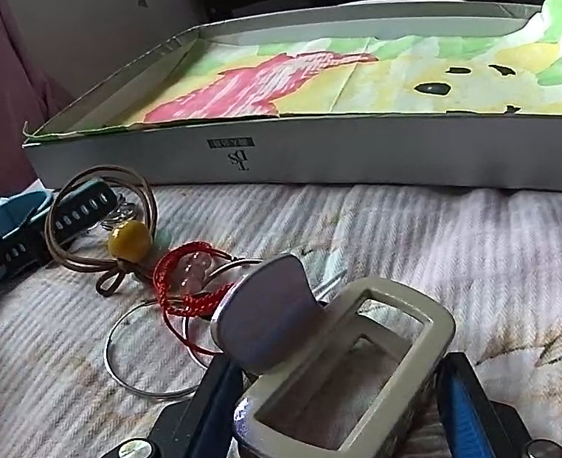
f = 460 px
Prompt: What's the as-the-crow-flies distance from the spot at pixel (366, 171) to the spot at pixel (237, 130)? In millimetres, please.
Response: approximately 59 millimetres

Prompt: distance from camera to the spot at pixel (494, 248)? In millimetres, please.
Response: approximately 145 millimetres

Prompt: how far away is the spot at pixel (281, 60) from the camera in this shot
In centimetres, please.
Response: approximately 37.6 centimetres

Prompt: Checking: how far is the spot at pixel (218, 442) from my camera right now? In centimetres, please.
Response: approximately 8.8 centimetres

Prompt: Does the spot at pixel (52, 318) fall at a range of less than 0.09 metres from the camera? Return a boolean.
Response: false

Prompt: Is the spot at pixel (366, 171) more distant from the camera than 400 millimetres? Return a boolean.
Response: false

